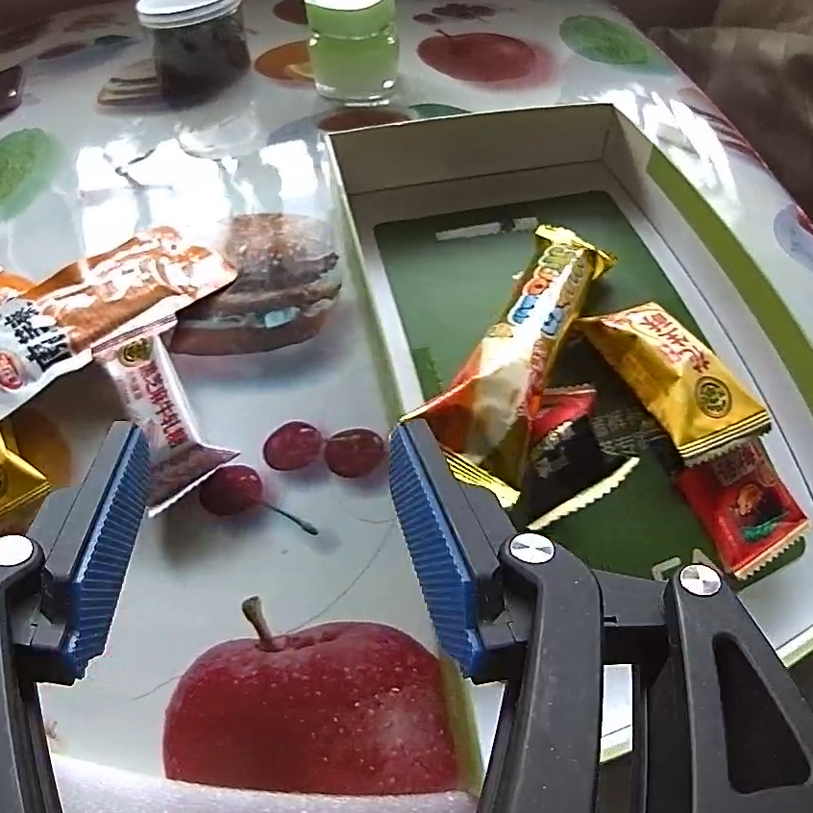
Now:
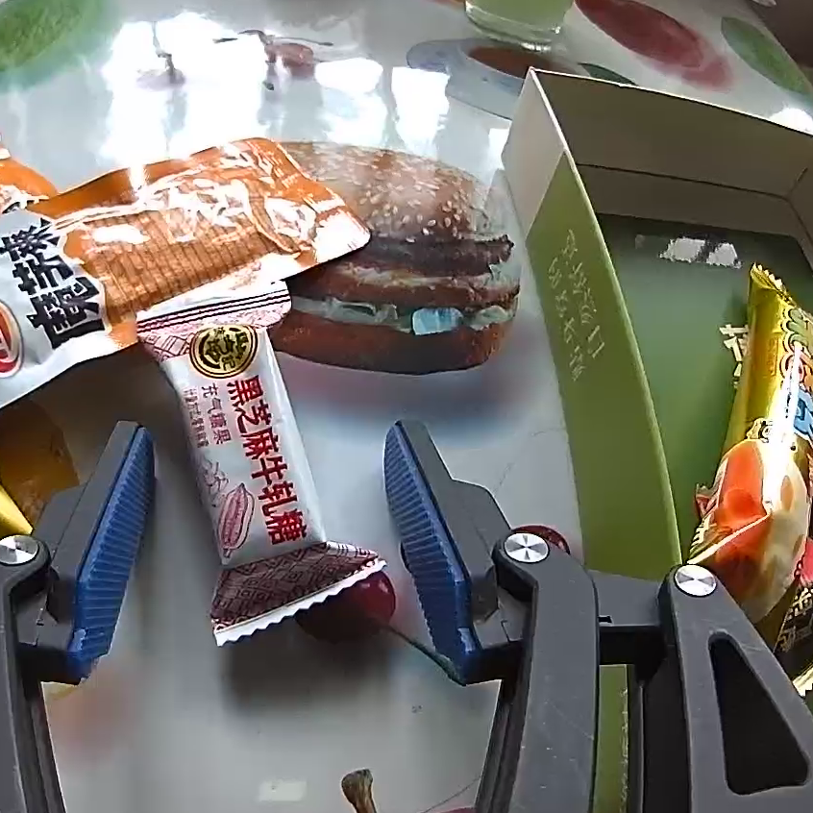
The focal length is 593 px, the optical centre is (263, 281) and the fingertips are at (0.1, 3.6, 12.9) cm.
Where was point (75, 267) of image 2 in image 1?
[51, 325]
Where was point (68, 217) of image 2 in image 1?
[44, 298]
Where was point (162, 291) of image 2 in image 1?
[104, 329]
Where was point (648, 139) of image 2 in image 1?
[440, 155]
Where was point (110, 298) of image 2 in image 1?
[73, 338]
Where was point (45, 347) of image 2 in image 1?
[38, 371]
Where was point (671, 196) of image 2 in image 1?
[472, 191]
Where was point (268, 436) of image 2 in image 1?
[162, 390]
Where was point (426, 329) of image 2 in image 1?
[274, 323]
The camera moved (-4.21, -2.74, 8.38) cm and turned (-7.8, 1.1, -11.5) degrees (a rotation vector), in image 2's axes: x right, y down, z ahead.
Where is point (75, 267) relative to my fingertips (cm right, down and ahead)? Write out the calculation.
In image 1: (51, 325)
Lens distortion: small
With the camera's turn undone = (51, 325) rotated by (7.8, -1.1, 11.5) degrees = (41, 200)
Parallax in y = 200 - 267 = -67 px
Pixels from centre = 200 - 281 = -81 px
Depth = (focal length * move down - pixels from centre * move ahead) / parallax = (593 * (-2.74) - (-81) * 8.38) / (-67) = (-1624.82 - (-678.78)) / (-67) = -946.04 / (-67) = 14.1 cm
Right of the camera: about -4.6 cm
Down from the camera: about -0.3 cm
Offset = (right, down, depth) - fingertips = (-4.6, -0.3, 14.1) - (0.1, 3.6, 12.9) = (-4.7, -3.9, 1.2) cm
Between the fingers? no
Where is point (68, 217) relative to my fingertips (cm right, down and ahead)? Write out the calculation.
In image 1: (44, 298)
Lens distortion: small
With the camera's turn undone = (44, 298) rotated by (7.8, -1.1, 11.5) degrees = (38, 171)
Parallax in y = 171 - 217 = -46 px
Pixels from centre = 171 - 281 = -110 px
Depth = (focal length * move down - pixels from centre * move ahead) / parallax = (593 * (-2.74) - (-110) * 8.38) / (-46) = (-1624.82 - (-921.8)) / (-46) = -703.02 / (-46) = 15.3 cm
Right of the camera: about -5.2 cm
Down from the camera: about -1.7 cm
Offset = (right, down, depth) - fingertips = (-5.2, -1.7, 15.3) - (0.1, 3.6, 12.9) = (-5.3, -5.3, 2.4) cm
Between the fingers? no
